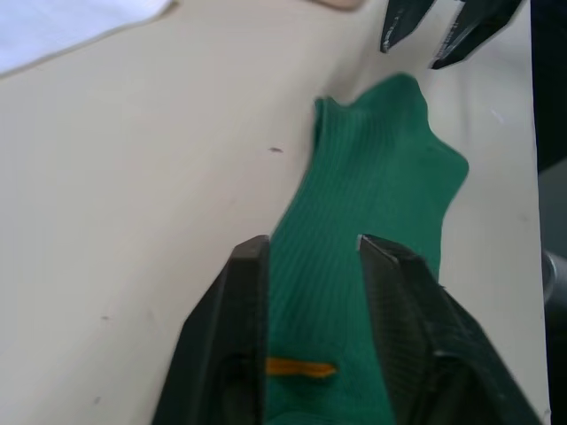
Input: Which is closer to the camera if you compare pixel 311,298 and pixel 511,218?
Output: Pixel 311,298
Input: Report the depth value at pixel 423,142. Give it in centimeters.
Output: 21.9 centimetres
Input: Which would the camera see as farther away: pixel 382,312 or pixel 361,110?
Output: Pixel 361,110
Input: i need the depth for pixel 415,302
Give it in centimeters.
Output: 6.4 centimetres
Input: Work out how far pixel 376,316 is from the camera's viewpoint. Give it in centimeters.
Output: 8.1 centimetres
